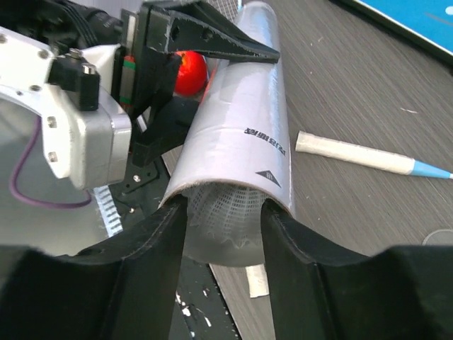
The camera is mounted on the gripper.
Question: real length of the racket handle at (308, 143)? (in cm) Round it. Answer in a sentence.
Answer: It measures roughly 16 centimeters.

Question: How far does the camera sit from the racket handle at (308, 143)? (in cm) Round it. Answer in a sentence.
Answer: I'd say 41 centimeters.

